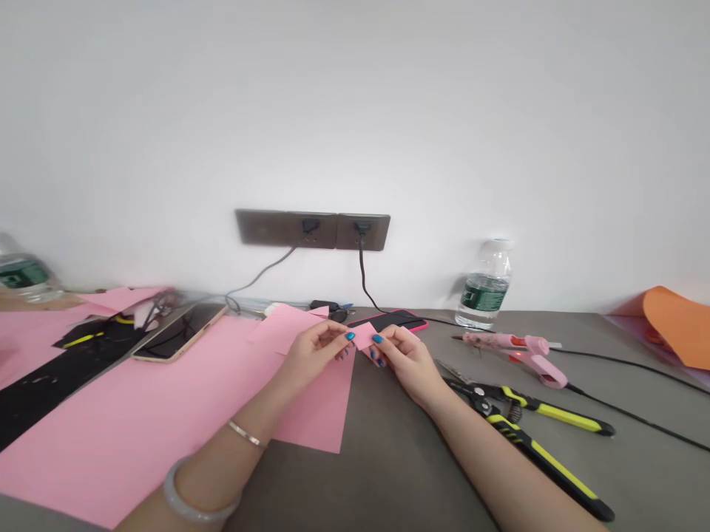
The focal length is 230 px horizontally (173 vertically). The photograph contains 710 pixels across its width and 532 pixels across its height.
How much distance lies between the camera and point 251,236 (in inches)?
14.97

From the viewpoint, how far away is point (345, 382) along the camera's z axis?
323 millimetres

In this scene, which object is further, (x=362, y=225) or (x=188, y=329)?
(x=188, y=329)

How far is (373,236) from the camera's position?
39.5 centimetres

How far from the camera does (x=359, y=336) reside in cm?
31.7

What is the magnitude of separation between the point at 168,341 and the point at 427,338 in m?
0.483

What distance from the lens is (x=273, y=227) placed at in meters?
0.374

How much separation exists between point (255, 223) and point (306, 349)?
267mm

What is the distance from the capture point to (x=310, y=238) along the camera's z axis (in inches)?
15.55

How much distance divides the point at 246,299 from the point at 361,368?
0.305 metres

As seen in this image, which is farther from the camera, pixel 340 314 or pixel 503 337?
pixel 340 314

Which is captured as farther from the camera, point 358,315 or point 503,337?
point 358,315

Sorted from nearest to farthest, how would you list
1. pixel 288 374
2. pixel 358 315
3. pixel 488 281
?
pixel 288 374 < pixel 488 281 < pixel 358 315

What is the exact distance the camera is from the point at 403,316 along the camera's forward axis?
0.457 meters

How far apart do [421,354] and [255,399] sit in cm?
20.9

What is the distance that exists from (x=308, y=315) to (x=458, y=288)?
0.300m

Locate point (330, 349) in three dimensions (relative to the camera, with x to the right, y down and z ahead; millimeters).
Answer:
(-32, 141, 292)

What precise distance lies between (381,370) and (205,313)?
42.9 centimetres

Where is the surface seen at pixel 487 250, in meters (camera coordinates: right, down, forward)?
(0.218, -0.035, 0.415)

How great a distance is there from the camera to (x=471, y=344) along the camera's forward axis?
38.8 cm

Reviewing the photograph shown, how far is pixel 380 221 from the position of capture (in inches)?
14.90

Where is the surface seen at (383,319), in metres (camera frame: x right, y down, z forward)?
(0.053, 0.137, 0.455)

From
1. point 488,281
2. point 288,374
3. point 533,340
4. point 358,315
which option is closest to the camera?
point 288,374
